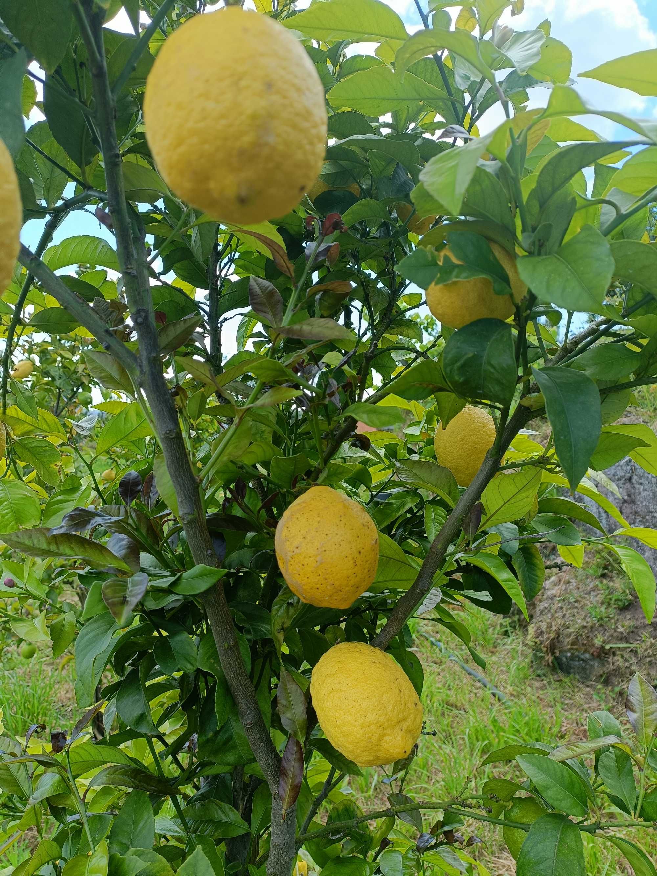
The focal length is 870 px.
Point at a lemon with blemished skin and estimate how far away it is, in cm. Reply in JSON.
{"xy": [237, 117], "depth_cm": 36.0}
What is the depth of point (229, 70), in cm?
36.3
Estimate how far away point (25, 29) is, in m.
0.473
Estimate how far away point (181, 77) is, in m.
0.368
